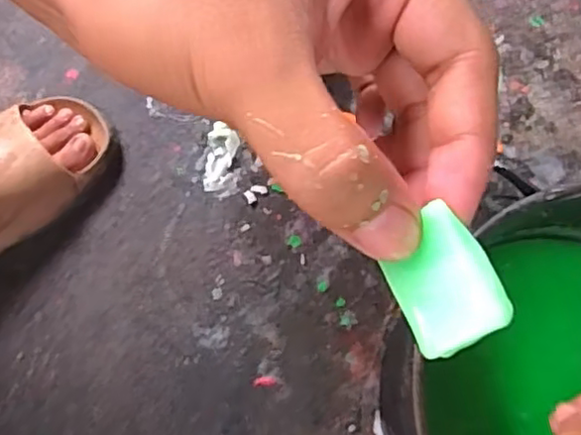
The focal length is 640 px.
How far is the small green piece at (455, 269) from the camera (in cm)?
15.3
